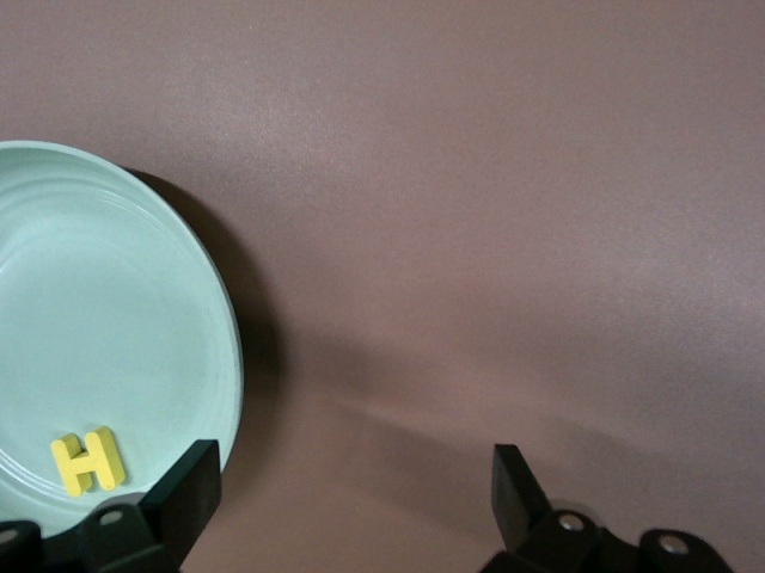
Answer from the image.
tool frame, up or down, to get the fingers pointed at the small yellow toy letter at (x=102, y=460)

down

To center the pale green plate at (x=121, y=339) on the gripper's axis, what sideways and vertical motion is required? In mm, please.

123 mm left, 32 mm up

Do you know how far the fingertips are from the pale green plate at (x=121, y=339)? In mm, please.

145 mm

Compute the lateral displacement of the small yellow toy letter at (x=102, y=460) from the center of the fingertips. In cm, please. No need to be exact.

13 cm left

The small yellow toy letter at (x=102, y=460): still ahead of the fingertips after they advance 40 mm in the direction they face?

yes

